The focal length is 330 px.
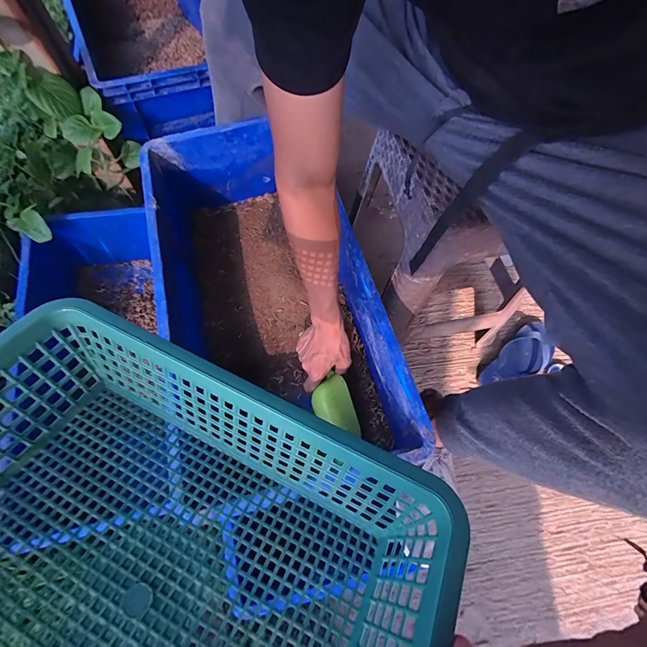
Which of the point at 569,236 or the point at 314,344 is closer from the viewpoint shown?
the point at 569,236

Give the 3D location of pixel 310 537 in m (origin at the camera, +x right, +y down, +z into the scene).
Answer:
(-0.009, 0.142, 0.222)

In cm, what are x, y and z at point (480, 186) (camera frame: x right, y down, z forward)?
(17.4, -15.2, 37.2)

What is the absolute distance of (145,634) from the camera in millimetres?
184

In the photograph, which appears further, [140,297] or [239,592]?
[140,297]

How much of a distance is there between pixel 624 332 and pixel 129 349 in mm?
334

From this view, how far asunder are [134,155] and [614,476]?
40.24 inches

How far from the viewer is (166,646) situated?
18.2 cm

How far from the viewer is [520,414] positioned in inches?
12.81

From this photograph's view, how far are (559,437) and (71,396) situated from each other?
0.39 metres

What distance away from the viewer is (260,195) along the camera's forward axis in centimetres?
81.0

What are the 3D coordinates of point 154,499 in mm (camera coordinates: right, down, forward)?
(-113, 118, 224)

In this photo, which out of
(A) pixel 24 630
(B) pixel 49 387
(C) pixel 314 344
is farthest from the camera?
(C) pixel 314 344

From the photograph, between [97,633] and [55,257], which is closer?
[97,633]

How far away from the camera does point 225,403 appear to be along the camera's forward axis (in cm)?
21.3

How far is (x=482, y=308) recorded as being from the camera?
3.101ft

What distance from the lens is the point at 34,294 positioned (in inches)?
29.02

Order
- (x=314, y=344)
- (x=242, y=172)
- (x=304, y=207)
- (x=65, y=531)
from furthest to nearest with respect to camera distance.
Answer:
(x=242, y=172) → (x=314, y=344) → (x=304, y=207) → (x=65, y=531)

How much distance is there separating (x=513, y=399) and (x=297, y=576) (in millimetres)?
260

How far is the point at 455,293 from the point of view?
0.96m

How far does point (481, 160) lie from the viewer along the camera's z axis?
0.37m

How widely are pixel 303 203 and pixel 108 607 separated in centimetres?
37.8

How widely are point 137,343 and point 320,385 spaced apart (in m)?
0.39
